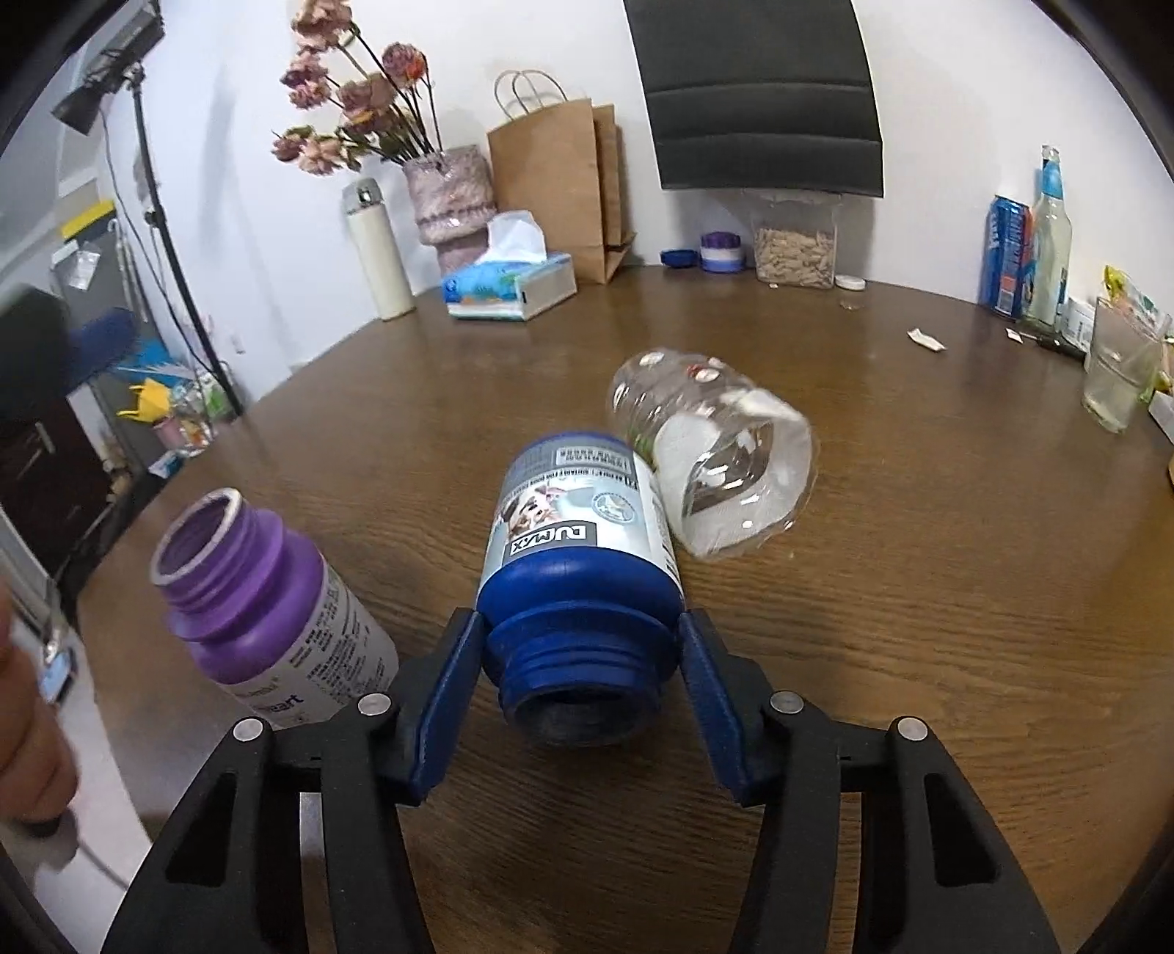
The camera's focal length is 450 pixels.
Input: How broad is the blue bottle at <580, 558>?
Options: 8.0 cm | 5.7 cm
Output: 5.7 cm
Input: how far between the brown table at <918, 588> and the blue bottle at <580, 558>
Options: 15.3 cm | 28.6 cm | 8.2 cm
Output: 15.3 cm
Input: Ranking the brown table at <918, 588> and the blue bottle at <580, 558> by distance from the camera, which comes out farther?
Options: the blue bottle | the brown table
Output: the brown table
